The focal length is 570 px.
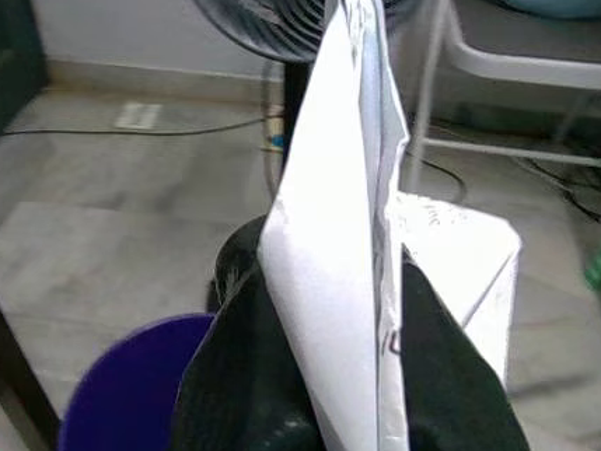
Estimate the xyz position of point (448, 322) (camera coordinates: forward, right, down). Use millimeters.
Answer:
(66, 17, 11)

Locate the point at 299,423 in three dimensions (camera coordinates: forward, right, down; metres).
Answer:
(0.056, 0.000, 0.019)

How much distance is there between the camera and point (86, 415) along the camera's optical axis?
1.921ft

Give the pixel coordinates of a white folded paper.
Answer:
[349,238]

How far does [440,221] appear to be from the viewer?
11.1 centimetres

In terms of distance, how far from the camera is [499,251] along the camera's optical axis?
11.2 cm

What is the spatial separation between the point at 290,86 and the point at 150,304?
0.487m

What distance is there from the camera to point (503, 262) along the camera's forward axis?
11.2cm

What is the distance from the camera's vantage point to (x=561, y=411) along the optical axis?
906mm

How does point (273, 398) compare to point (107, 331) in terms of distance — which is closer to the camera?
point (273, 398)

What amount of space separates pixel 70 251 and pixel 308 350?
1.105 metres

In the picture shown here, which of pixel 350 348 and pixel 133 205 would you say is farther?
pixel 133 205

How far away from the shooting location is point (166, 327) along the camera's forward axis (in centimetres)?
64.5

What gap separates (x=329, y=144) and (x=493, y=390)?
1.25 inches

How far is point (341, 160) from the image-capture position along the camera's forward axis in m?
0.061

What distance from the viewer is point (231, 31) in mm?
571

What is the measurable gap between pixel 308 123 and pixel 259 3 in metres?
0.544

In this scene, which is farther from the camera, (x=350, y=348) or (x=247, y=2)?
(x=247, y=2)
